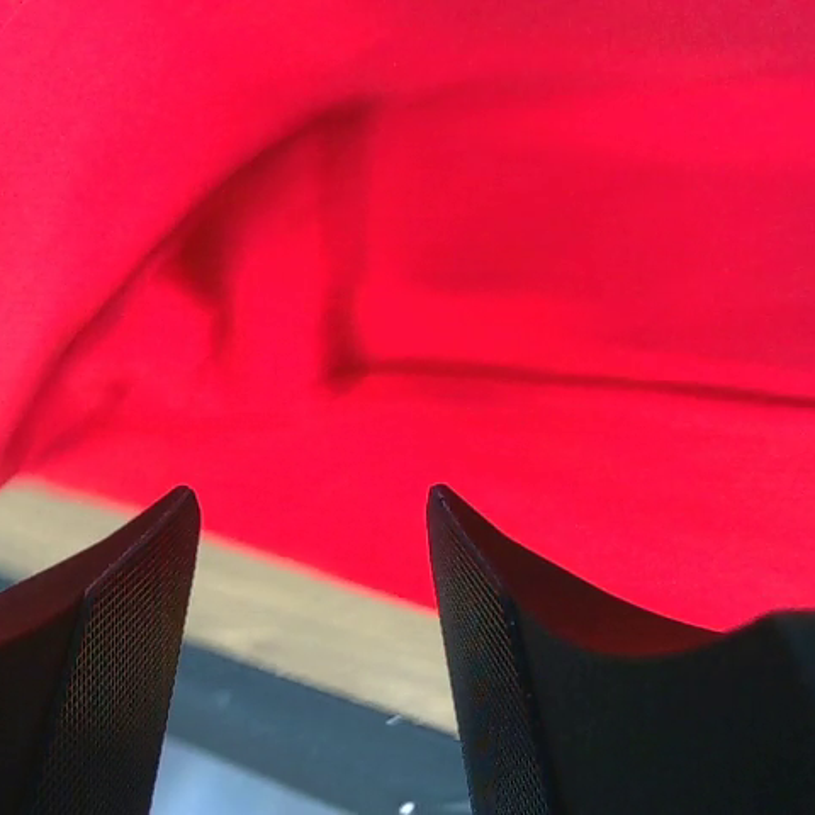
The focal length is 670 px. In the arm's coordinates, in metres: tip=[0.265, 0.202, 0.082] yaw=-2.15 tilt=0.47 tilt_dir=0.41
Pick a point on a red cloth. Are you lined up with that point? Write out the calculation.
Red cloth: pixel (309, 262)
Where the gripper would land: (400, 358)
Error right in the image ≈ -0.027 m
Error up in the image ≈ 0.027 m
Image right, in the arm's axes = (cos(yaw), sin(yaw)) = (cos(-2.15), sin(-2.15)) = (-0.547, -0.837)
Image up, in the arm's axes = (-sin(yaw), cos(yaw)) = (0.837, -0.547)
Move = error right × image right + error up × image up = -0.027 × (-0.547, -0.837) + 0.027 × (0.837, -0.547) = (0.037, 0.008) m
New position = tip + move = (0.265, 0.202) + (0.037, 0.008) = (0.302, 0.210) m
Length of the move = √(0.037² + 0.008²) = 0.038 m
Lined up (within 0.02 m)? 0.038 ≥ 0.02, so no
